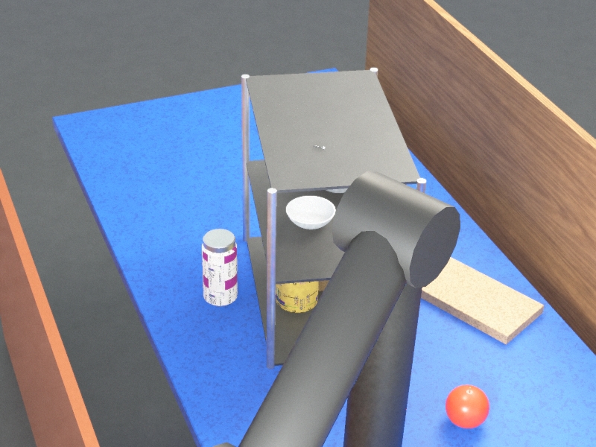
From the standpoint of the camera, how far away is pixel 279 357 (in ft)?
6.826

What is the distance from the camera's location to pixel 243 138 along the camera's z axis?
87.80 inches

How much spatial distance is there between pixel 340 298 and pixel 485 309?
95.7 cm

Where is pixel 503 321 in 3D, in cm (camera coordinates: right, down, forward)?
(38.6, 18.4, 215.2)

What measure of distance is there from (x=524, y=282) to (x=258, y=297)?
1.746 ft

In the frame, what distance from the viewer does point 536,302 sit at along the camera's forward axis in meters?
2.199

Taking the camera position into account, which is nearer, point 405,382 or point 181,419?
point 405,382

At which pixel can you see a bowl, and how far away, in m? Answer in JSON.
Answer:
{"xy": [311, 211], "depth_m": 2.119}

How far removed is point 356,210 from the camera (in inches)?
52.56

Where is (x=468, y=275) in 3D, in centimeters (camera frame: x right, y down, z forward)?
(33.7, 10.3, 226.4)

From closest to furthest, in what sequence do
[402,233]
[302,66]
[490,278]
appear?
[402,233] → [490,278] → [302,66]

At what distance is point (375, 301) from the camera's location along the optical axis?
4.203ft

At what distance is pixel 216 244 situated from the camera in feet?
6.968

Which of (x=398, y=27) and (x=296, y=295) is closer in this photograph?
(x=296, y=295)

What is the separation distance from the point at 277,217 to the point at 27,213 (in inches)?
65.47

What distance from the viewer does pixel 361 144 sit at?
196.8cm

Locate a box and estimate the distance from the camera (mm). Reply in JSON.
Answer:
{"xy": [481, 301], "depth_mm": 2199}

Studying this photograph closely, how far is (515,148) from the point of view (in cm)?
241.2

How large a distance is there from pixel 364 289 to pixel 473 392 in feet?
2.339
